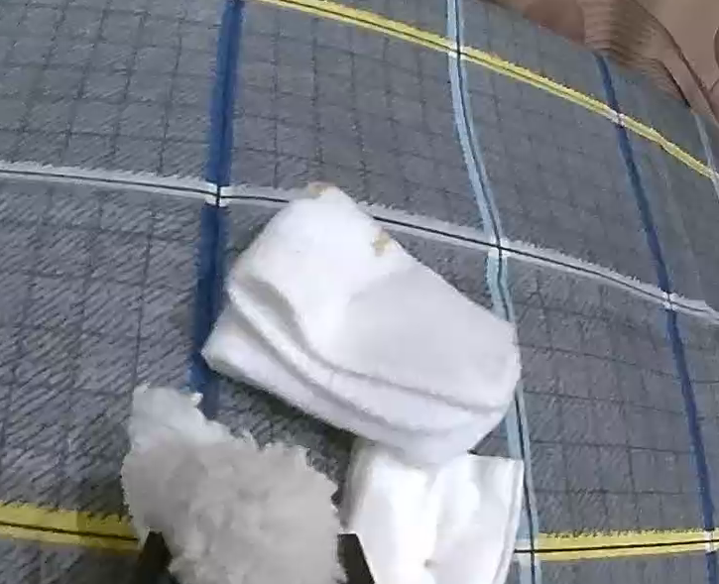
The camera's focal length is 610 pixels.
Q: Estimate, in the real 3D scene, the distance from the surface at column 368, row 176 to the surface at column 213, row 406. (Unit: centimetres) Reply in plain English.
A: From the surface at column 368, row 176 to the surface at column 213, row 406 it is 10.4 centimeters.
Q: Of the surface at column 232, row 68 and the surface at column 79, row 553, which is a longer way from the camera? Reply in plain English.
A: Of the two, the surface at column 232, row 68 and the surface at column 79, row 553, the farther is the surface at column 232, row 68.
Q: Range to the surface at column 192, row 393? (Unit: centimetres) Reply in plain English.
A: The distance between the lens and the surface at column 192, row 393 is 15.5 centimeters.
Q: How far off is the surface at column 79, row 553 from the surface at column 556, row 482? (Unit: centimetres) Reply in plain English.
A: The estimated distance from the surface at column 79, row 553 to the surface at column 556, row 482 is 14.9 centimeters.
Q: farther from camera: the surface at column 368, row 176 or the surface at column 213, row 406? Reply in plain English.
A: Out of the surface at column 368, row 176 and the surface at column 213, row 406, the one further from the camera is the surface at column 368, row 176.
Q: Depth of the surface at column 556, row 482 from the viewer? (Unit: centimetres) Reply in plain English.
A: From the lens, the surface at column 556, row 482 is about 18.9 centimeters away.
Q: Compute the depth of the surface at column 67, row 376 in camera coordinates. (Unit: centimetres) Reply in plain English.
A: From where the picture was taken, the surface at column 67, row 376 is about 14.4 centimeters away.
